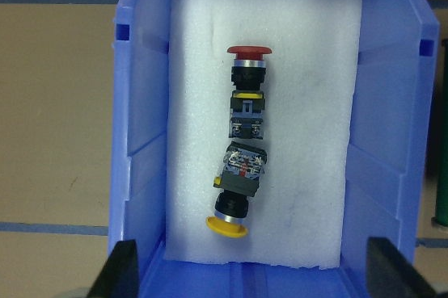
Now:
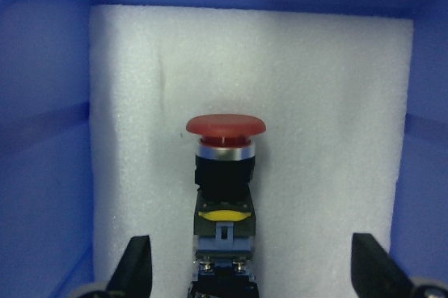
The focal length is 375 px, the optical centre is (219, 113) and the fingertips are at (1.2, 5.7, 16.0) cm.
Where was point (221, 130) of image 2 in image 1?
[247, 49]
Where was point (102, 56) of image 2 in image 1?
[178, 14]
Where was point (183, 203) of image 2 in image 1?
[222, 103]
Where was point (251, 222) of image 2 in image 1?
[262, 102]
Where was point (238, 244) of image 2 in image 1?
[254, 115]
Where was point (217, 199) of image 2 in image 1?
[244, 89]
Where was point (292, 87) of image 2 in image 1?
[289, 34]
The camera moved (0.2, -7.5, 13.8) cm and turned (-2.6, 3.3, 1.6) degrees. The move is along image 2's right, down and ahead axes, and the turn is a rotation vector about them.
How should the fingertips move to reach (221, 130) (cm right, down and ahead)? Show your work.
Match in image 1: (247, 49)
Lens distortion: small
Corrected for the turn = (247, 49) rotated by (2.6, -3.3, -1.6) degrees = (223, 31)
Shift in y = 31 - 130 = -99 px
Pixels from centre = 31 - 113 = -82 px
Depth = (focal length * move down - pixels from centre * move ahead) / shift = (375 * (-7.5) - (-82) * 13.8) / (-99) = (-2812.5 - (-1131.6)) / (-99) = -1680.9 / (-99) = 17.0 cm
Right of the camera = (x - centre x) * depth / focal length = (221 - 219) * 17.0 / 375 = 0.1 cm
Down from the camera = (y - centre y) * depth / focal length = (130 - 113) * 17.0 / 375 = 0.8 cm
Offset = (right, down, depth) - fingertips = (0.1, 0.8, 17.0) - (1.2, 5.7, 16.0) = (-1.1, -4.9, 1.0) cm
Between the fingers? no
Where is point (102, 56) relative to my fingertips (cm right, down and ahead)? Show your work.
Match in image 1: (178, 14)
Lens distortion: small
Corrected for the turn = (178, 14) rotated by (2.6, -3.3, -1.6) degrees = (152, -4)
Shift in y = -4 - 56 = -60 px
Pixels from centre = -4 - 113 = -117 px
Depth = (focal length * move down - pixels from centre * move ahead) / shift = (375 * (-7.5) - (-117) * 13.8) / (-60) = (-2812.5 - (-1614.6)) / (-60) = -1197.9 / (-60) = 20.0 cm
Right of the camera = (x - centre x) * depth / focal length = (102 - 219) * 20.0 / 375 = -6.2 cm
Down from the camera = (y - centre y) * depth / focal length = (56 - 113) * 20.0 / 375 = -3.0 cm
Offset = (right, down, depth) - fingertips = (-6.2, -3.0, 20.0) - (1.2, 5.7, 16.0) = (-7.4, -8.7, 4.0) cm
Between the fingers? no
